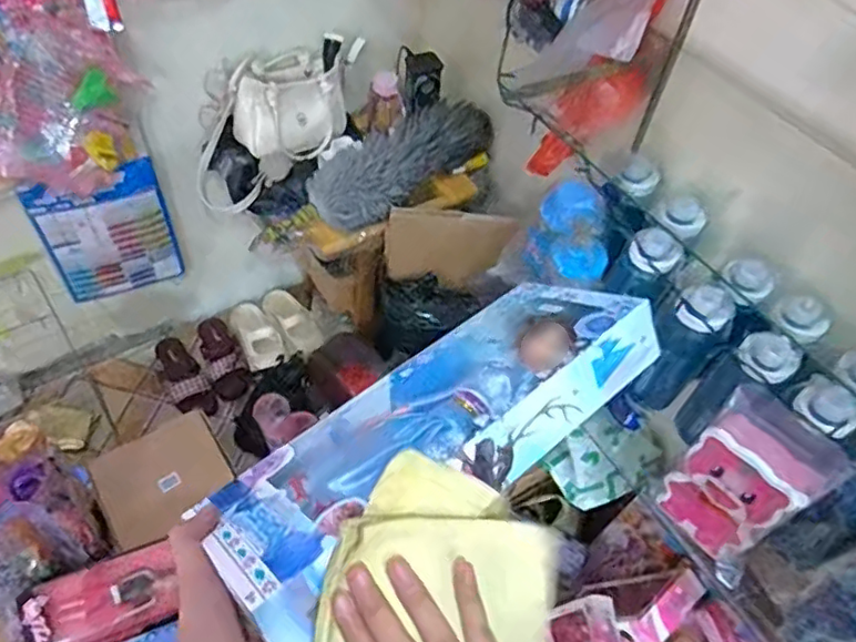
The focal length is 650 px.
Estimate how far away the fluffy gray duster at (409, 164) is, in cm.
126.1
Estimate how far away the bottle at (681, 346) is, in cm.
86.6
